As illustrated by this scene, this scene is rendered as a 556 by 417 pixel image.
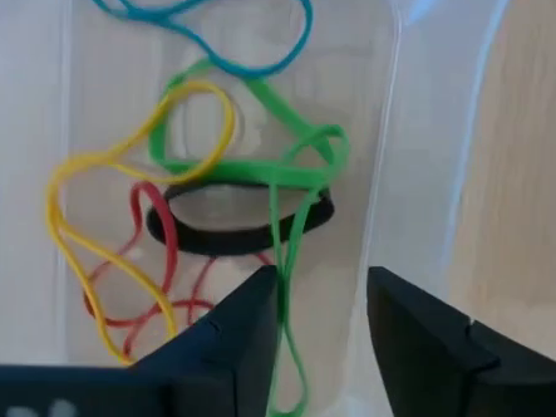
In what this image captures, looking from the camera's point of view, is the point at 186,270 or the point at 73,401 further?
the point at 186,270

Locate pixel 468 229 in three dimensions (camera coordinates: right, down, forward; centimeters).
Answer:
(7.0, 0.8, 15.0)

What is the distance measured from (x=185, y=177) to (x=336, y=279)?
0.068m

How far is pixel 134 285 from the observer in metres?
0.156

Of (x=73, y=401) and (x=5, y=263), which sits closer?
(x=73, y=401)

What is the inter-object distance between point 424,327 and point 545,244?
4.25 inches

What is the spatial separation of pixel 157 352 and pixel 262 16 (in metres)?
0.120

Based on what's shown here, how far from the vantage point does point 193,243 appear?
0.437 ft

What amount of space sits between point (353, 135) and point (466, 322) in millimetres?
87

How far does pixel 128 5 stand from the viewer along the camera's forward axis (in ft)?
0.464

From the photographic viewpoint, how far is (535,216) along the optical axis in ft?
0.488

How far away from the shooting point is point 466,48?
0.141 m

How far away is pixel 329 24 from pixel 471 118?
60 mm

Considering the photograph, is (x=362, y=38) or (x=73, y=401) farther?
(x=362, y=38)

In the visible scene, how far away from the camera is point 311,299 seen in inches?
6.10

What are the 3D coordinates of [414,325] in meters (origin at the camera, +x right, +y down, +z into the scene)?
(0.025, 0.022, 0.075)

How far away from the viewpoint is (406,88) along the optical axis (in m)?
0.144

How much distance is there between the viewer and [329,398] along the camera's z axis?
6.35 inches

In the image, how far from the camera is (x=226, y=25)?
14.3cm

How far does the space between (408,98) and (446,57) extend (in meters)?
0.019

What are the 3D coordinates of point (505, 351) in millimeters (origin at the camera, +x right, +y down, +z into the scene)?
(35, 22, 62)
